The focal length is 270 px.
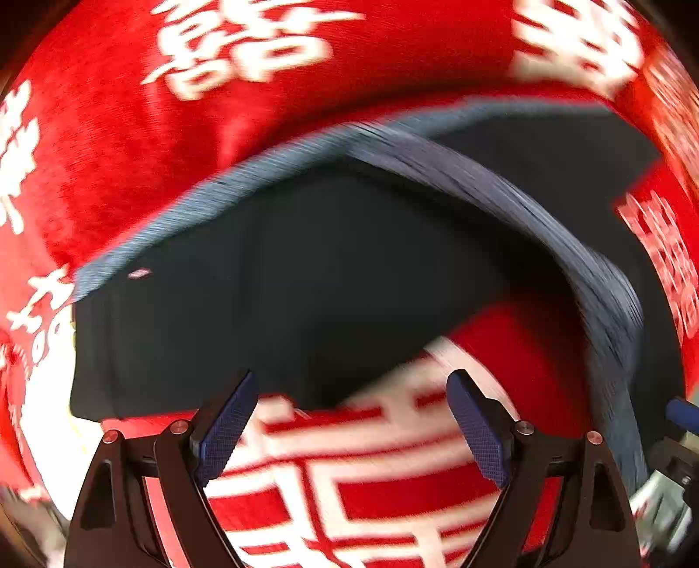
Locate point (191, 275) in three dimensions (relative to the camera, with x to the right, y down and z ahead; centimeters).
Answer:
(-13.4, -1.7, 19.9)

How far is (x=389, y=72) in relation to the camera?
0.554ft

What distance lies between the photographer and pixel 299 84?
164 mm

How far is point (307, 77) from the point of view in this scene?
16.0 centimetres

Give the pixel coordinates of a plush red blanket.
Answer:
(131, 144)

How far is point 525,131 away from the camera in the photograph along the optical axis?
0.18 metres

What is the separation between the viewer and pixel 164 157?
0.18 meters

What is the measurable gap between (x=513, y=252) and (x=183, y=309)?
0.25 metres

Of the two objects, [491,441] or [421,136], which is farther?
[421,136]

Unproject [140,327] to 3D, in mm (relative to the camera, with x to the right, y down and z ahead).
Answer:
(-190, 29, 189)

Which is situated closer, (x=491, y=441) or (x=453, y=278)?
(x=491, y=441)

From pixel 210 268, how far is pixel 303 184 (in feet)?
0.33

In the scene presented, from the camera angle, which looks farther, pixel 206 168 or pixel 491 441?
pixel 206 168

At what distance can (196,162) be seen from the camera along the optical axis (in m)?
0.20

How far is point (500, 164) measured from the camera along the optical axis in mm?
170

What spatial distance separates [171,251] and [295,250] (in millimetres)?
129

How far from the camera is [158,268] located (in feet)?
0.67

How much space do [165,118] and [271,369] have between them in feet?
0.74
